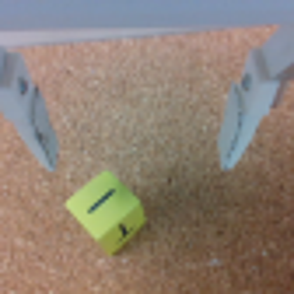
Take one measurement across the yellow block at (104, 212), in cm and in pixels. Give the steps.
Real span ≈ 3.2 cm
Endpoints: (87, 230), (127, 191)
Apparent span = √((127 - 87)² + (230 - 191)²) = 56 px
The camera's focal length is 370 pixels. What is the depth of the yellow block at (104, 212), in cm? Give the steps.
Depth = focal length · real span / apparent span = 370 · 3.2 / 56 = 21.1 cm
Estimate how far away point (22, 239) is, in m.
0.252
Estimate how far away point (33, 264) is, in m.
0.242
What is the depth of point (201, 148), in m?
0.274
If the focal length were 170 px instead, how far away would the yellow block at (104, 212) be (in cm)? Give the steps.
Depth = focal length · real span / apparent span = 170 · 3.2 / 56 = 9.7 cm
